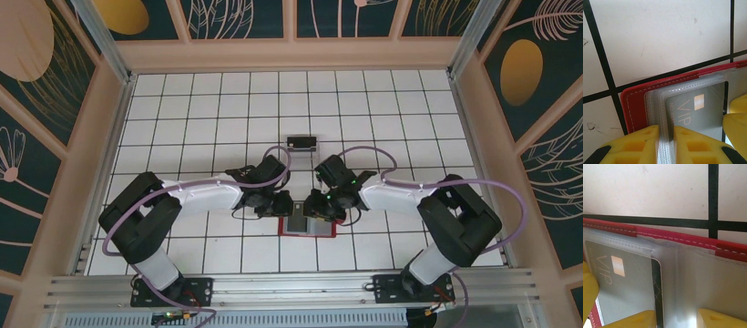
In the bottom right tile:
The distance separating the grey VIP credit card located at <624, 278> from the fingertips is 3.5 cm.
